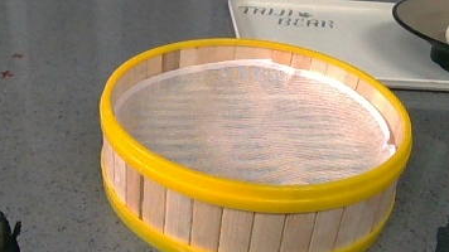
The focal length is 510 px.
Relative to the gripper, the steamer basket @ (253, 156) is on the right.
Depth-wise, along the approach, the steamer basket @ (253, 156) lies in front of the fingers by 0.233 m.
